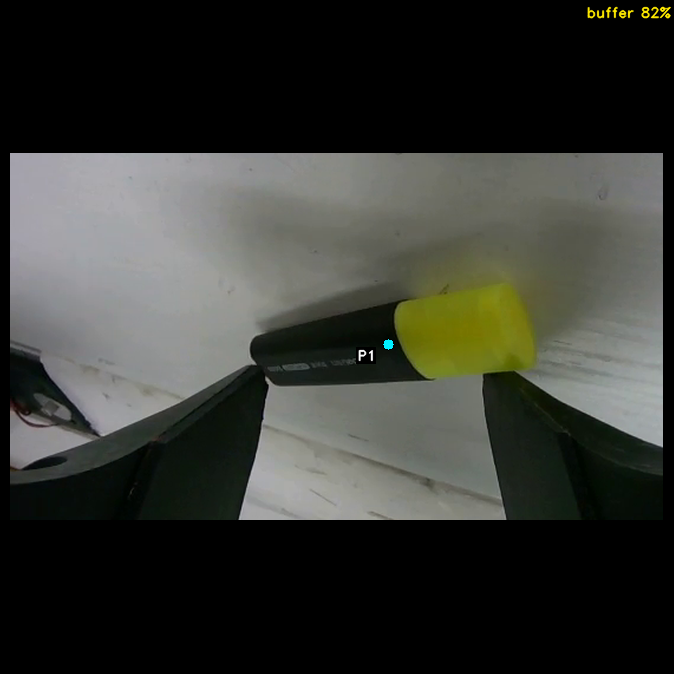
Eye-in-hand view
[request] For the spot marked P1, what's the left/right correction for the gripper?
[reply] Right by 0.005 metres
